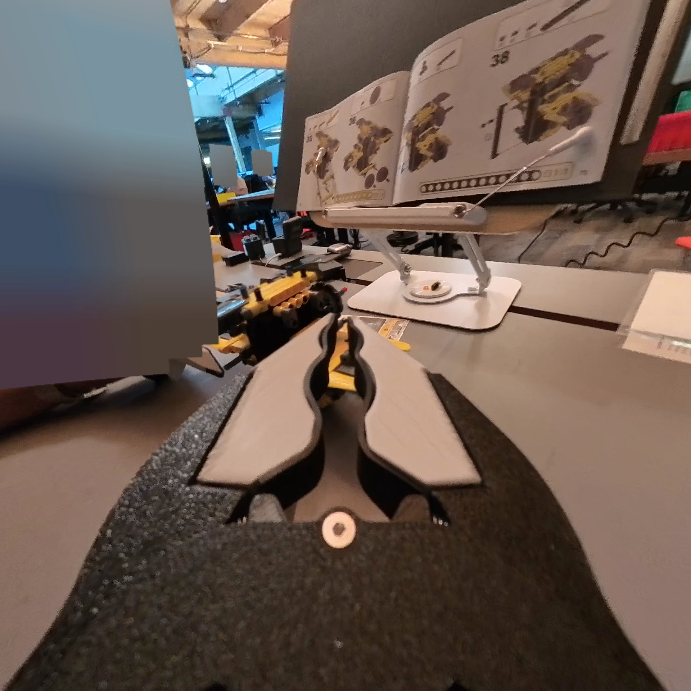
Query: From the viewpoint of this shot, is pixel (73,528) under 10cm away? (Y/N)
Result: N
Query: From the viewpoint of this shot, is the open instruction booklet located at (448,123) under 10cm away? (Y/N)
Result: N
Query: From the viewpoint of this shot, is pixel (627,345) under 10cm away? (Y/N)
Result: N
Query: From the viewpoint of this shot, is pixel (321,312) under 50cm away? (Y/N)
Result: Y
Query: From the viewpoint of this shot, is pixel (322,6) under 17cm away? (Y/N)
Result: N
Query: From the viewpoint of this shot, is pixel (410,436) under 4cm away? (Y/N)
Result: N
